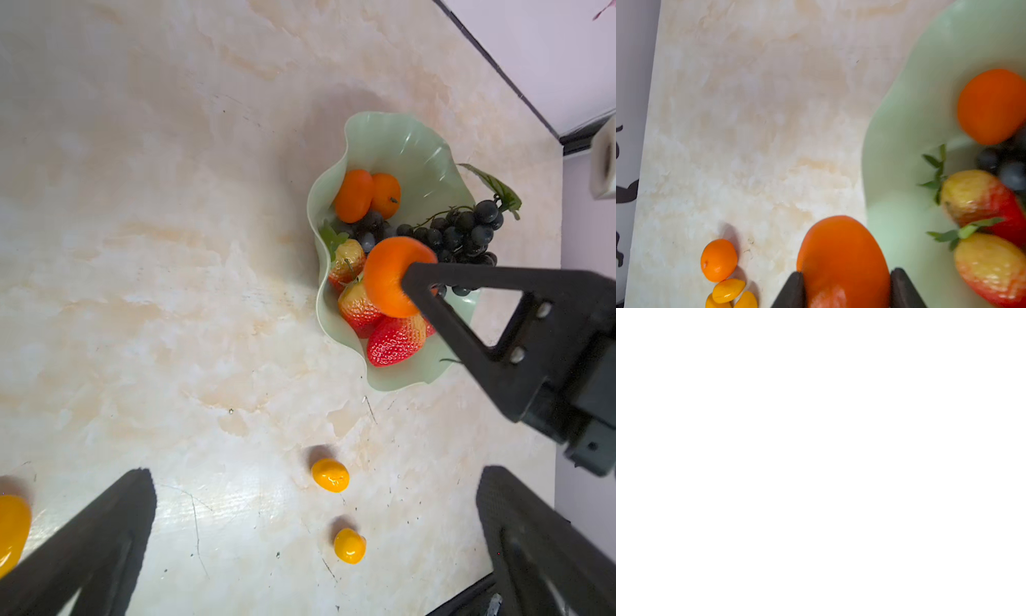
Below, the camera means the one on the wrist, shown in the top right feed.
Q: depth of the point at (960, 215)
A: 14.3 cm
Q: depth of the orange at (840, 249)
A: 9.2 cm
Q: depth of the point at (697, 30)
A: 38.3 cm
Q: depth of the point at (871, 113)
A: 22.4 cm
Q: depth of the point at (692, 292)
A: 38.0 cm
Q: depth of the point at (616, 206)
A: 52.5 cm
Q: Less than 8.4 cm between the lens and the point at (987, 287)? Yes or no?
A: No
